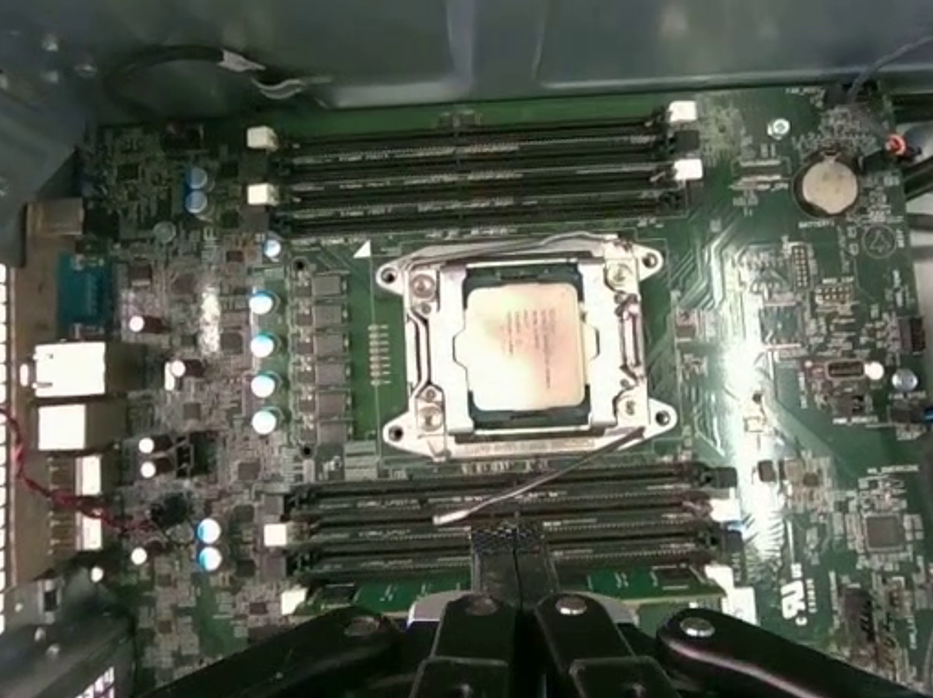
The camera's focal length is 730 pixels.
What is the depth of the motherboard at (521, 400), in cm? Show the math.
True size ≈ 28.1 cm
Endpoints: (129, 417), (922, 383)
Apparent size = √((922 − 129)² + (417 − 383)²) = 794 px
Depth = focal length × true size / apparent size = 730 × 28.1 / 794 = 25.8 cm
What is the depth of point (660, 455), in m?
0.254
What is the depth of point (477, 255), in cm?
26.0
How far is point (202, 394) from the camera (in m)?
0.259
